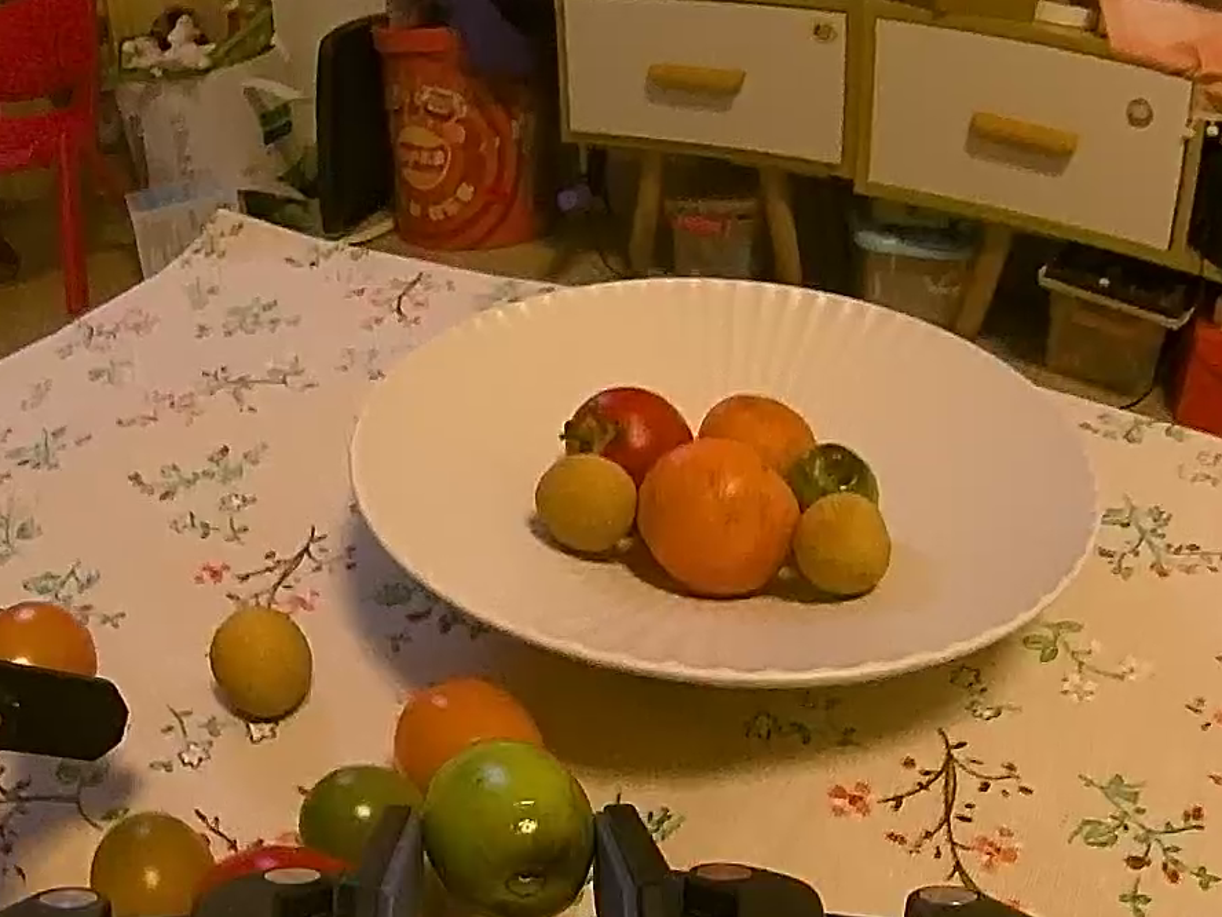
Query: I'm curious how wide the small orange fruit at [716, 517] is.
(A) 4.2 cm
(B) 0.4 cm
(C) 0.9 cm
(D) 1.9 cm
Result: (A)
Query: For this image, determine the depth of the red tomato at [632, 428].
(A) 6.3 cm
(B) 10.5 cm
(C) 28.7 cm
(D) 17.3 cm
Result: (C)
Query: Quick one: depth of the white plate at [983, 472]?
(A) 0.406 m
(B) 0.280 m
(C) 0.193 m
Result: (B)
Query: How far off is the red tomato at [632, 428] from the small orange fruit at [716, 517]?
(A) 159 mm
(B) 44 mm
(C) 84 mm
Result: (B)
